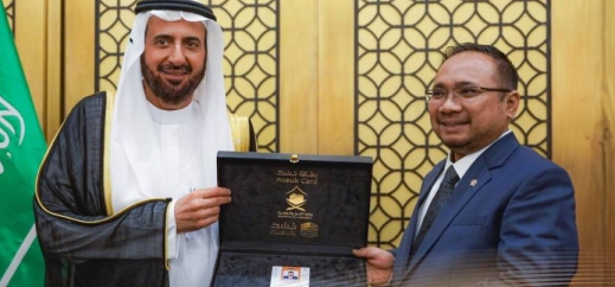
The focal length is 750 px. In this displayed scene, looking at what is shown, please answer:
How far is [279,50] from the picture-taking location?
3.16 metres

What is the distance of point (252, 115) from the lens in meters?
3.18

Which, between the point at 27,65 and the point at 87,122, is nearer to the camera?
the point at 87,122

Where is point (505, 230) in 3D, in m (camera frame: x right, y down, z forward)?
(0.50, 0.22, 1.91)

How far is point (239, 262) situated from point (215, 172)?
0.40 m

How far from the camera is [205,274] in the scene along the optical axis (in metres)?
2.53

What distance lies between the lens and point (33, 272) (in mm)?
2943

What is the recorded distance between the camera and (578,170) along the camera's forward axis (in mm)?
3029

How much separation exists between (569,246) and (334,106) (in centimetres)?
143

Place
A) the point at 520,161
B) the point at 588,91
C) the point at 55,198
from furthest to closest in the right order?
the point at 588,91 > the point at 55,198 > the point at 520,161

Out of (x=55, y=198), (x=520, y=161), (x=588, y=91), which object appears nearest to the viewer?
(x=520, y=161)

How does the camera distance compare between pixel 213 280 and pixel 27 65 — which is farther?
pixel 27 65

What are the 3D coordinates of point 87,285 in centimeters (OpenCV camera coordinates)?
(-72, 47, 248)

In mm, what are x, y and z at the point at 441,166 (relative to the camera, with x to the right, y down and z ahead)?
(436, 75, 2439)

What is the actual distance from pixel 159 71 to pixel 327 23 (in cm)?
84

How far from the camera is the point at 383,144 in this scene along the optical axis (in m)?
3.15

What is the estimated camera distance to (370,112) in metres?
3.15

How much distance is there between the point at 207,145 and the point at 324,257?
613 millimetres

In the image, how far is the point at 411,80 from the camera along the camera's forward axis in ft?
10.3

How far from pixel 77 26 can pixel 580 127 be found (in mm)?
2150

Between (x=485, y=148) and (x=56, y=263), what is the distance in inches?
56.5

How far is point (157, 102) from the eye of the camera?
268 centimetres
